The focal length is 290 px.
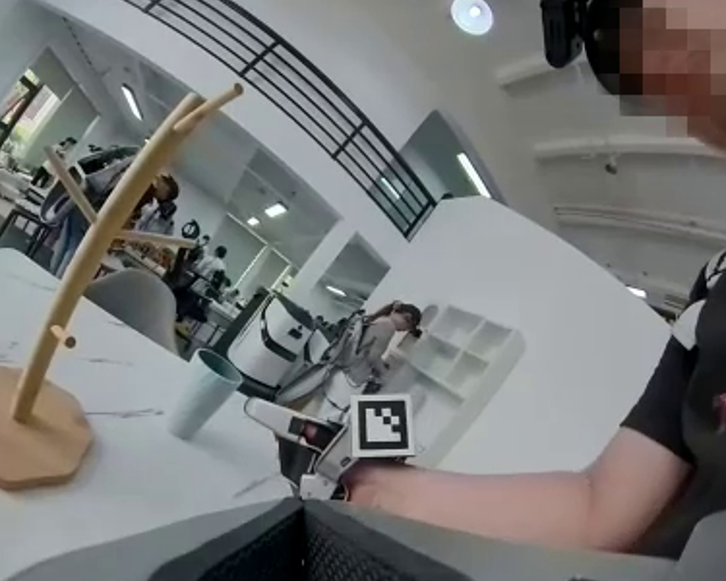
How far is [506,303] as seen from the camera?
2.513 m

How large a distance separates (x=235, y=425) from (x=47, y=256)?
2.876 metres

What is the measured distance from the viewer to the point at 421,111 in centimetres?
424.8

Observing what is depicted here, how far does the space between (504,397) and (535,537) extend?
199.4 centimetres

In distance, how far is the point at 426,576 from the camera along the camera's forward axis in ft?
0.157

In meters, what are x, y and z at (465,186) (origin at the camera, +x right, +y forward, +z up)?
(1.755, 5.059, 1.781)

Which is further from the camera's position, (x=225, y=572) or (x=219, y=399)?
(x=219, y=399)

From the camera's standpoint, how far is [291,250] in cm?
487.4

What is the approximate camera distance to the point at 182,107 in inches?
7.37

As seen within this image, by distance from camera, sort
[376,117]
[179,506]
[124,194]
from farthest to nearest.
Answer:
[376,117] > [179,506] > [124,194]

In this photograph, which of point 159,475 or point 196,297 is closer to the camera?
point 159,475

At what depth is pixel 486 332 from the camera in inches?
89.11

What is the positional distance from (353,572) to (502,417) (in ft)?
7.169

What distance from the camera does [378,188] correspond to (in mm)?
4060

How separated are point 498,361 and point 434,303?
108.8 centimetres

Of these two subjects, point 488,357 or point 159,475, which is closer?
point 159,475

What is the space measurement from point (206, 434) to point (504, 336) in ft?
7.185

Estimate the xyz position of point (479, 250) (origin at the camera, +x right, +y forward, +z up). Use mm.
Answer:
(1234, 3173, 441)

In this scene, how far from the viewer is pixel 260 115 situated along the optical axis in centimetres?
314.9

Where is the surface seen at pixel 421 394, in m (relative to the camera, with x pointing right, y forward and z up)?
(0.487, 2.267, -0.813)

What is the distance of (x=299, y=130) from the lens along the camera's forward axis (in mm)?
3413

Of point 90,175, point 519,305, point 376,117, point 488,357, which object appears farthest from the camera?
point 376,117

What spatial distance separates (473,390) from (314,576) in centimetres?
212.6
